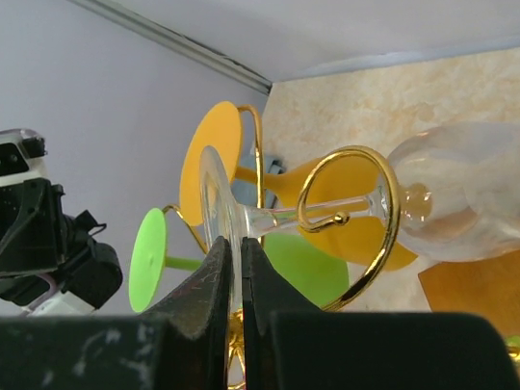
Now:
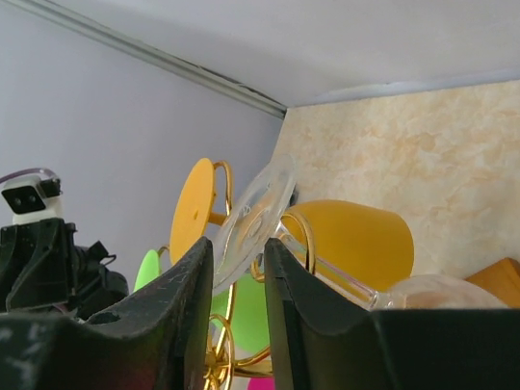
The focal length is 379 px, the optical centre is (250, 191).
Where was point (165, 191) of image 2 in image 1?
[144, 166]
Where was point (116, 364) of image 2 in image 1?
on the gripper
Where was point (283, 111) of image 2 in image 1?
[268, 86]
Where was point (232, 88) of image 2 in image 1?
[216, 60]
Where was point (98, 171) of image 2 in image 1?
[73, 144]
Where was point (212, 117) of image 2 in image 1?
[194, 89]
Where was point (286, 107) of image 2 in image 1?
[271, 82]
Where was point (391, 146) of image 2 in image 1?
[386, 118]
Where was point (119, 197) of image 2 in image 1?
[96, 172]
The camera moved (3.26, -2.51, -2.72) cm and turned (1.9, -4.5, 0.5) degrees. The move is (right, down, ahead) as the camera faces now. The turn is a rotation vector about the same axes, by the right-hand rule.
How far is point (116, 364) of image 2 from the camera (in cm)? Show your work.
In image 1: it moves with the camera, so can't triangulate
Depth ≈ 4.5 cm
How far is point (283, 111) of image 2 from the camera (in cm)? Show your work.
In image 1: (268, 86)
Lens distortion: small
Corrected for the turn = (268, 86) rotated by (-1.9, 4.5, -0.5) degrees = (297, 98)
Disparity in x = 297 − 283 = 14 px
Pixels from centre = 297 − 250 = 47 px
Depth = (focal length × move right − pixels from centre × move ahead) ÷ disparity = (379 × 3.26 − 47 × (-2.72)) ÷ 14 = (1235.54 − (-127.84)) ÷ 14 = 1363.38 ÷ 14 = 97.4 cm
